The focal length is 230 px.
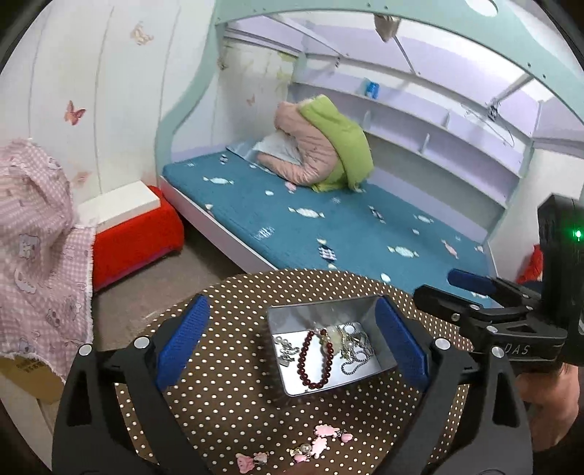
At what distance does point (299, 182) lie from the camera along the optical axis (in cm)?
127.0

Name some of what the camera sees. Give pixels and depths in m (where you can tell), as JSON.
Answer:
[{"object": "dark red bead bracelet", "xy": [315, 359]}, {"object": "blue candy-print cover", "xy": [328, 219], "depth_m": 1.070}, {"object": "red stool", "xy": [138, 238], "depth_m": 0.915}, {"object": "silver metal tin", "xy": [328, 312], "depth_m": 0.246}, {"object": "round brown polka-dot table", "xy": [226, 402], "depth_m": 0.177}]

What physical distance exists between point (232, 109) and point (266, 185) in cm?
67.9

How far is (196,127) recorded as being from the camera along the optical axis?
1218 millimetres

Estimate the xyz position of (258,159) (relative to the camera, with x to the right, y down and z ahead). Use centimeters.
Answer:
(-22.0, -49.4, 138.5)

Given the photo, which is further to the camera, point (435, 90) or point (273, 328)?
point (435, 90)

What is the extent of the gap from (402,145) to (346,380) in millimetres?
1484

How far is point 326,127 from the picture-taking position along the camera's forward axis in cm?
117.3

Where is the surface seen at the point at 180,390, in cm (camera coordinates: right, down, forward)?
(-11.8, 16.3, 17.2)

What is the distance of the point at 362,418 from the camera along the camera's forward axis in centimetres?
18.0

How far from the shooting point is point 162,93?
0.901 metres

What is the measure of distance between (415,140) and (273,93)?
1.146m

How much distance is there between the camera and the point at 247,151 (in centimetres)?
145.8

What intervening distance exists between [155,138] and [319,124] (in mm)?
963

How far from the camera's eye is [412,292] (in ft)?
2.498

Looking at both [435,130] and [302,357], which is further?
[435,130]

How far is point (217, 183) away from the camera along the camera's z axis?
3.684ft

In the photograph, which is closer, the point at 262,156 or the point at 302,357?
the point at 302,357
